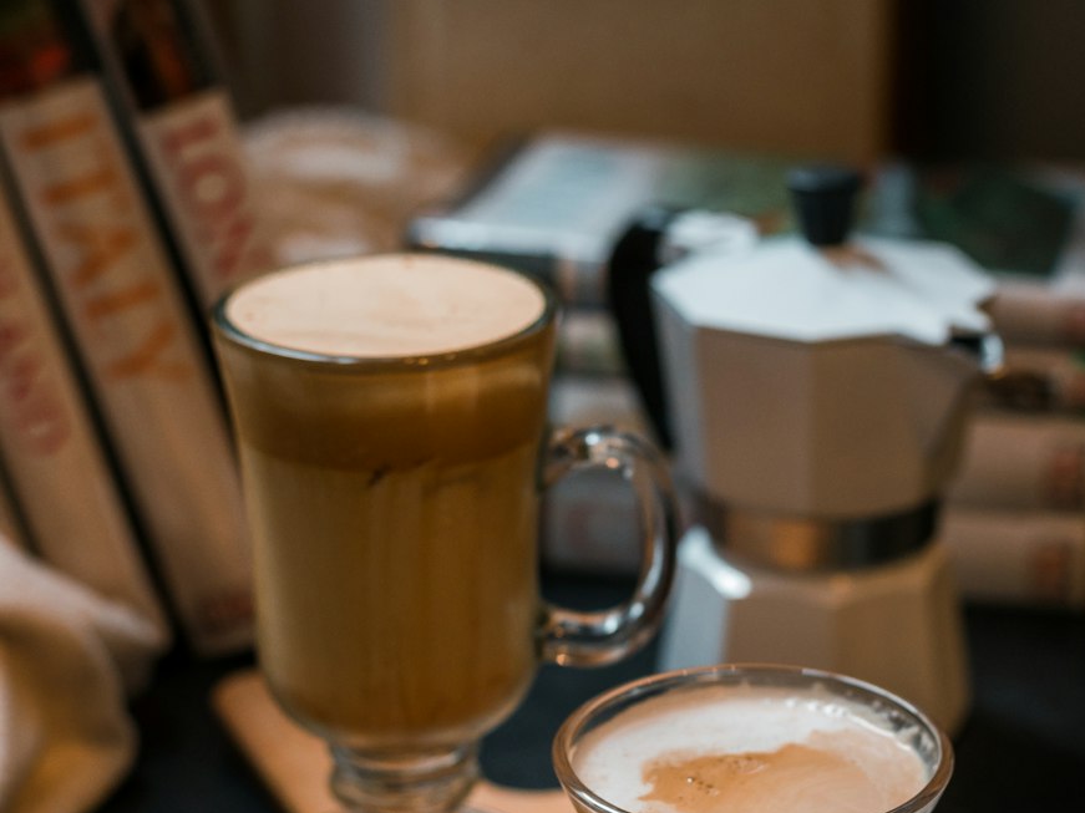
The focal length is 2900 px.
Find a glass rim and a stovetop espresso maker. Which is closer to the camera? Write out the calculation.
Glass rim: at (740, 677), depth ~ 64.5 cm
Stovetop espresso maker: at (811, 432), depth ~ 72.5 cm
Compare the depths: 64.5 < 72.5
Closer to the camera: glass rim
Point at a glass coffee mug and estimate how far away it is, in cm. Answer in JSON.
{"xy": [411, 569], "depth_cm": 65.1}
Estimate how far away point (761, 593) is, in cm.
75.6
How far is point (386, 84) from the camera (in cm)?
102.6
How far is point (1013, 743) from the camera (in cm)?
79.4
